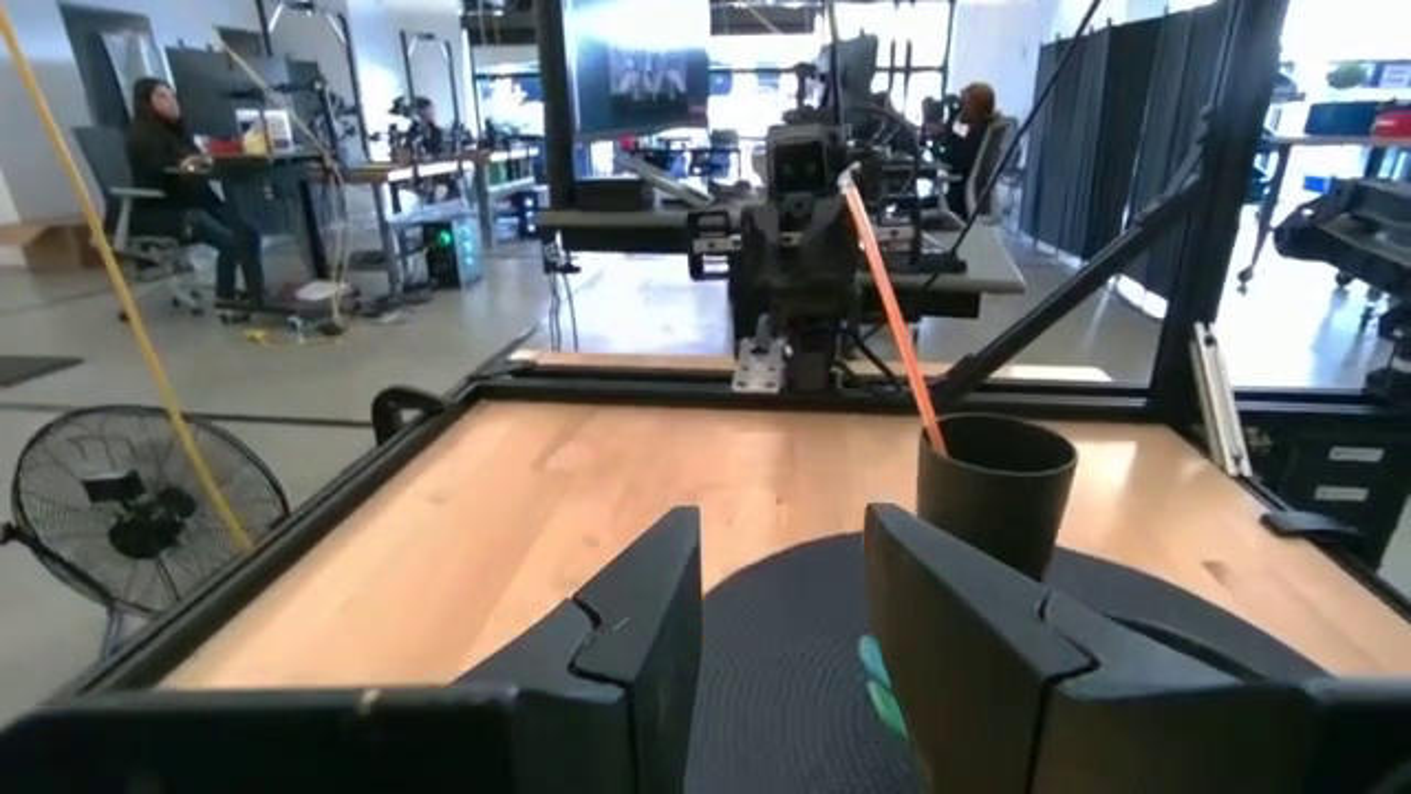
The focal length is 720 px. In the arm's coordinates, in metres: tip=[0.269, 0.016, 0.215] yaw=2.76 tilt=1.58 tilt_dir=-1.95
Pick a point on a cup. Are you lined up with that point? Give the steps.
Cup: pixel (995, 486)
Spot straight below the gripper: below the image
Gap right in the image ~ 0.121 m
Gap up in the image ~ 0.205 m
Image right, in the arm's axes = (cos(yaw), sin(yaw)) = (cos(2.76), sin(2.76)) = (-0.928, 0.372)
Image up, in the arm's axes = (-sin(yaw), cos(yaw)) = (-0.372, -0.928)
Move = gap right * image right + gap up * image up = 0.121 * (-0.928, 0.372) + 0.205 * (-0.372, -0.928) = (-0.189, -0.145) m
Goal = tip + move = (0.269, 0.016) + (-0.189, -0.145) = (0.080, -0.129) m
Length of the move = sqrt((-0.189)**2 + (-0.145)**2) = 0.238 m
Lined up (within 0.02 m)? 0.238 >= 0.02, so no
